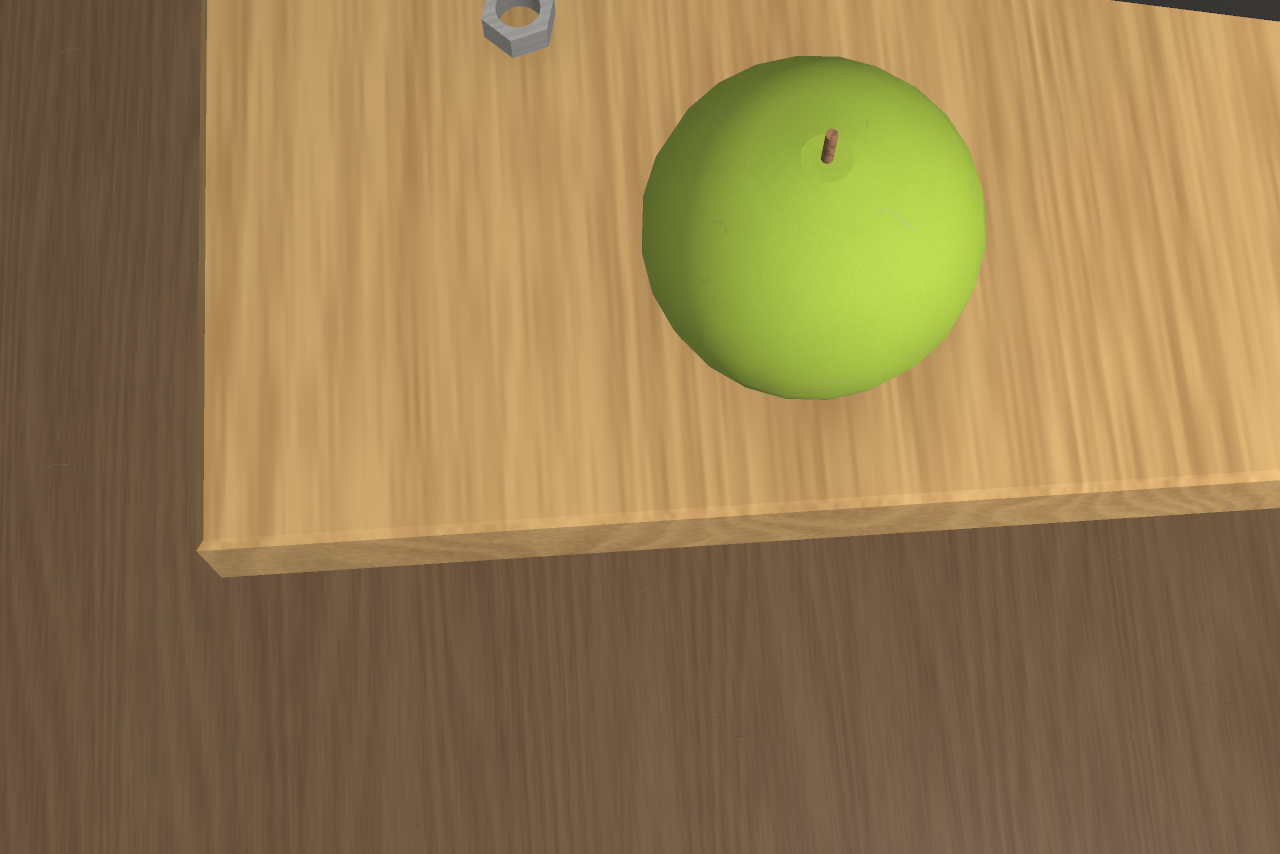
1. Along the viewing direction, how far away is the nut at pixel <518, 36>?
Estimated at 43.6 cm.
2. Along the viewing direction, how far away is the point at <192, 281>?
Estimated at 127.8 cm.
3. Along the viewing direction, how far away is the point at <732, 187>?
Estimated at 36.3 cm.
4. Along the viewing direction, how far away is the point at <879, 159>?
Estimated at 36.2 cm.
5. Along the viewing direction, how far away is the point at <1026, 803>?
Estimated at 116.6 cm.
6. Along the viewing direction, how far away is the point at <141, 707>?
Estimated at 118.6 cm.
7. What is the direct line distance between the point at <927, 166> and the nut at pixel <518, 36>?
About 11.9 cm.
